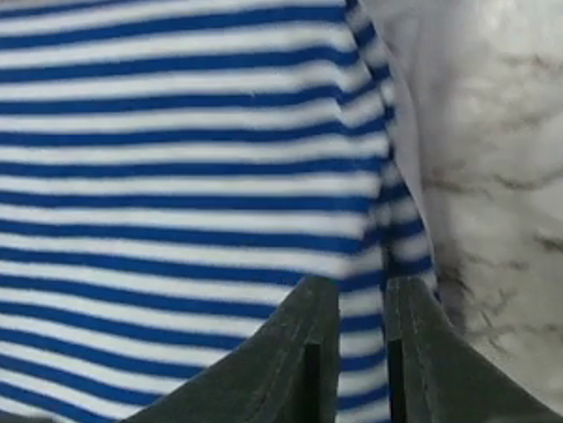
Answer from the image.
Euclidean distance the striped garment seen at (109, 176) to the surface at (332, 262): 8 centimetres
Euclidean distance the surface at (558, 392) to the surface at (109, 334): 13 centimetres
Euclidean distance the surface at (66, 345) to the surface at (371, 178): 12 centimetres
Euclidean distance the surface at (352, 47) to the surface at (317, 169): 3 centimetres
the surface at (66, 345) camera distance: 24 centimetres
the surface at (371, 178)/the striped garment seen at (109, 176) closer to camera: the surface at (371, 178)
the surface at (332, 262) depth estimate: 18 centimetres
